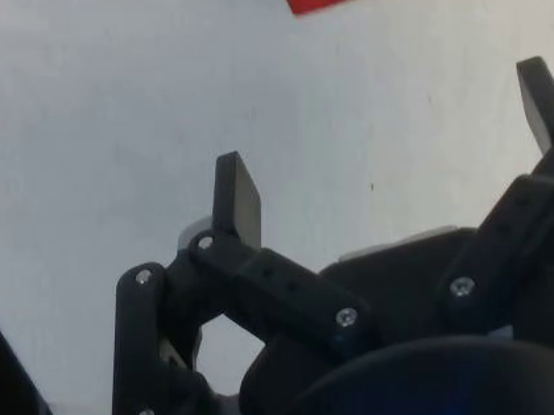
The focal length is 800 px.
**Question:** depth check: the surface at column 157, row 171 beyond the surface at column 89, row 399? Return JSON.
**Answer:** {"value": false}

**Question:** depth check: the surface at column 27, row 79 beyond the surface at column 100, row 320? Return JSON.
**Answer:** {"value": false}

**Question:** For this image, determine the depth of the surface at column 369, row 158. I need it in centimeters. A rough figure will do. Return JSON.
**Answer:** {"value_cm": 47}

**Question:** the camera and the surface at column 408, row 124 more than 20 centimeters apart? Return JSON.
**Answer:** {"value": true}

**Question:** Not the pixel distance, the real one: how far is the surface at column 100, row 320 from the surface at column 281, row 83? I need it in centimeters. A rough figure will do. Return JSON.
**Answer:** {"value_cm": 25}

